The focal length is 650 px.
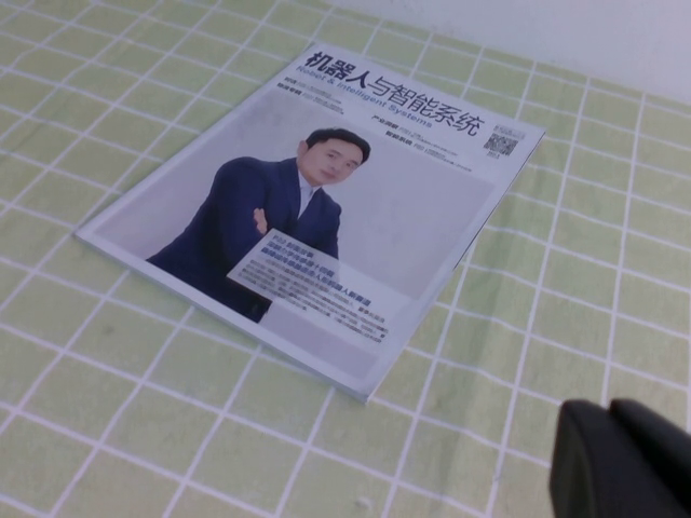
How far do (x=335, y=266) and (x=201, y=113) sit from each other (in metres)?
0.18

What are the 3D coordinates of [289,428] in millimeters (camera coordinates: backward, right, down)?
(-344, -27, 81)

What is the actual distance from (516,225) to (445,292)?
8.7 centimetres

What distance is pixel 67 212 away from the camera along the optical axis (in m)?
0.43

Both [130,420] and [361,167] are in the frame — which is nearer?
[130,420]

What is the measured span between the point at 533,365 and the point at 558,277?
75 mm

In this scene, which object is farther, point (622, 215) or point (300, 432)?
point (622, 215)

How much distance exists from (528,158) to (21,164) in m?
0.37

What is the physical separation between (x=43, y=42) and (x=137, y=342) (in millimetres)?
319

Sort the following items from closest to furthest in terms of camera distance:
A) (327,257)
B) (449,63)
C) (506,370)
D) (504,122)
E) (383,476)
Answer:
1. (383,476)
2. (506,370)
3. (327,257)
4. (504,122)
5. (449,63)

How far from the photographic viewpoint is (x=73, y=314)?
37.9cm

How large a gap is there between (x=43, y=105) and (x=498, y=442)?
40.5cm

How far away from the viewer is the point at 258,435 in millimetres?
341

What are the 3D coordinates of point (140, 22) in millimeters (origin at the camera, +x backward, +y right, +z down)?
(-577, -176, -225)

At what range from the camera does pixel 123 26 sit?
0.57 m

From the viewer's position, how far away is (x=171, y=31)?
1.877ft

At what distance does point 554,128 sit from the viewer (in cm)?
53.3

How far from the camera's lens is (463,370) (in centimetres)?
37.7

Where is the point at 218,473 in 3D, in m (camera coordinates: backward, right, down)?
(-0.326, -0.061, 0.099)

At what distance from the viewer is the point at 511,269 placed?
16.96 inches

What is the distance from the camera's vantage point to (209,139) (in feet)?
1.59

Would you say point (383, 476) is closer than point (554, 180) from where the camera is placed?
Yes

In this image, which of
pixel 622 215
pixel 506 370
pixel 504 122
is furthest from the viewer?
pixel 504 122
